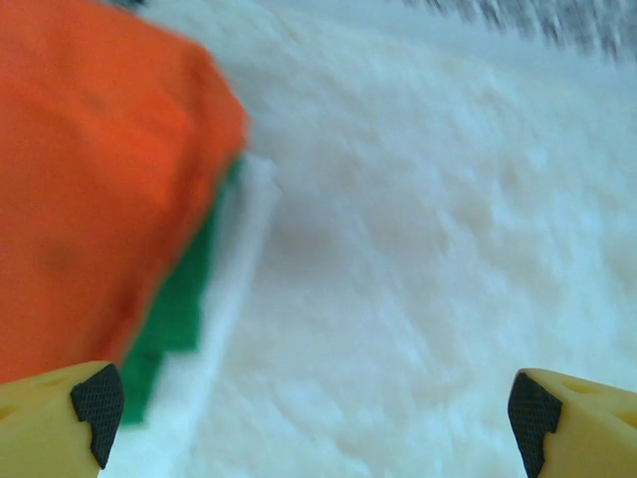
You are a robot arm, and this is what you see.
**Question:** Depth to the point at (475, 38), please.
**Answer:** 398 millimeters.

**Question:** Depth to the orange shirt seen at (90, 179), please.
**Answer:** 166 millimeters.

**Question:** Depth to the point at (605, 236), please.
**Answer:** 333 millimeters.

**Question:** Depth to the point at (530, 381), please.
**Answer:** 86 millimeters.

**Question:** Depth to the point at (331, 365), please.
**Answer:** 261 millimeters.

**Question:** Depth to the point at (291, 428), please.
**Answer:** 242 millimeters.

